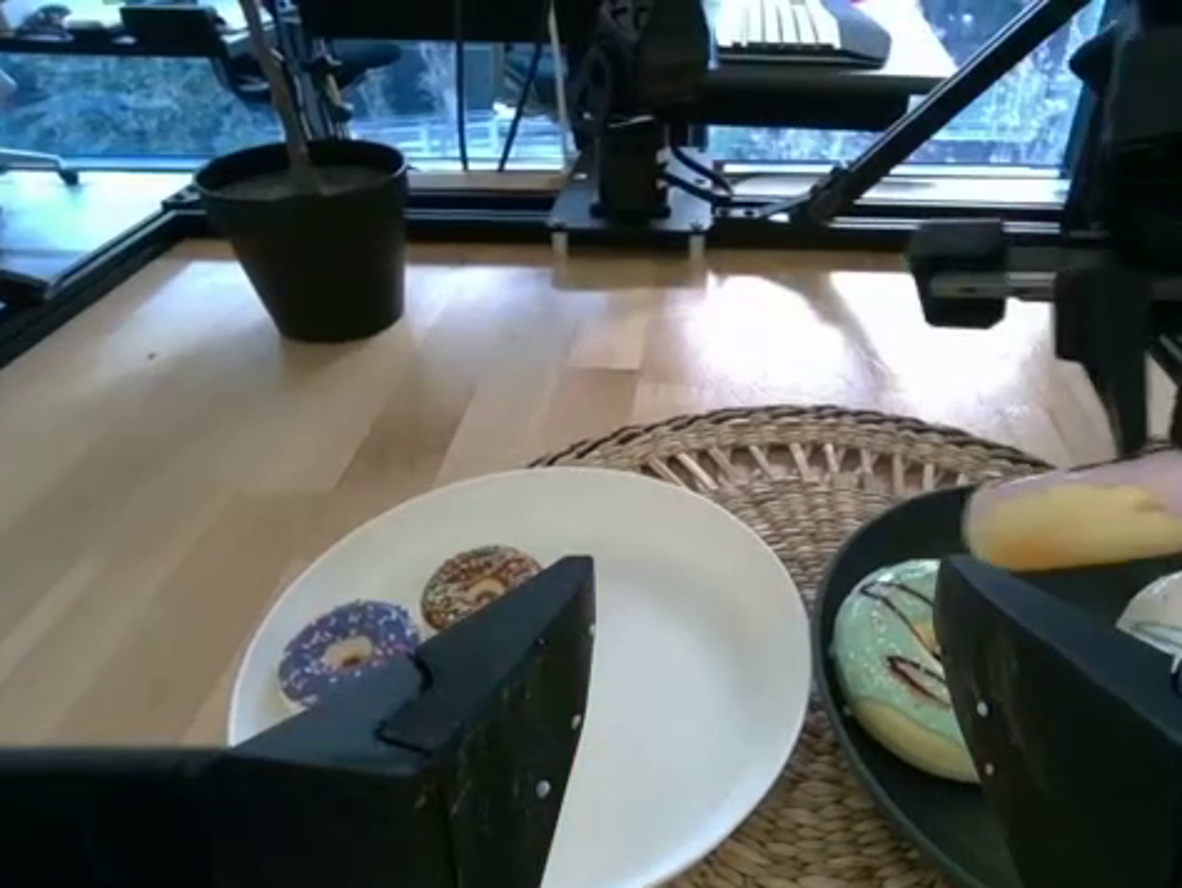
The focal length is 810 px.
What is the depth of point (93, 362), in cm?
46.1
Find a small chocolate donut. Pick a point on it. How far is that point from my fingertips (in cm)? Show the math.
Where the fingertips would meet: at (773, 599), depth ≈ 11.0 cm
Small chocolate donut: at (482, 572), depth ≈ 29.7 cm
Ahead = object depth − fingertip depth = 29.7 − 11.0 = 18.7 cm
Right of the fingertips ≈ -9.0 cm
Down from the fingertips ≈ 2.3 cm
Total distance = √(ahead² + right² + down²) = √(18.7² + (-9.0)² + 2.3²) = 20.9 cm
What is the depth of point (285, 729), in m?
0.061
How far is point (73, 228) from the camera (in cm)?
254.4
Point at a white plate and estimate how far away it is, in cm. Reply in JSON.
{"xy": [699, 662], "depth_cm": 28.2}
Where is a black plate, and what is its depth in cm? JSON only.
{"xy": [936, 809], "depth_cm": 23.2}
